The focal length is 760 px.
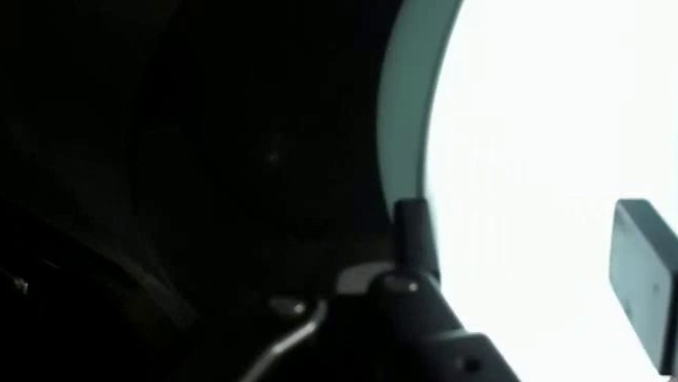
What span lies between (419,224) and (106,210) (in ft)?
0.448

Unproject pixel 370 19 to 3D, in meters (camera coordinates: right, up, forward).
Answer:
(0.010, 0.056, 0.246)

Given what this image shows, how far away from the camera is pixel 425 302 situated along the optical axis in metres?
0.121

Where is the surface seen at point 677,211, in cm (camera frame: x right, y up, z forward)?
(11.1, -0.7, 24.1)

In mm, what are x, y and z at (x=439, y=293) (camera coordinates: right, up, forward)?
(17, -17, 126)

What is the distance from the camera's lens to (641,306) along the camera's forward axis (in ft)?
0.526

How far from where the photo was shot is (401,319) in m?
0.115

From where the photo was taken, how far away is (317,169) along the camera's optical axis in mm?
252

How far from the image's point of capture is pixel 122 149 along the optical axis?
8.74 inches

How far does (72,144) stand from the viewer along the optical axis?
10.36 inches

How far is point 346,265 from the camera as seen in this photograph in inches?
10.71

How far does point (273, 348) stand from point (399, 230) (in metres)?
0.049

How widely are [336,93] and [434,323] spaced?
5.59 inches

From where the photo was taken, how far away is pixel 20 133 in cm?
33.2

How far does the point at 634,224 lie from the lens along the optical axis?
0.157 meters
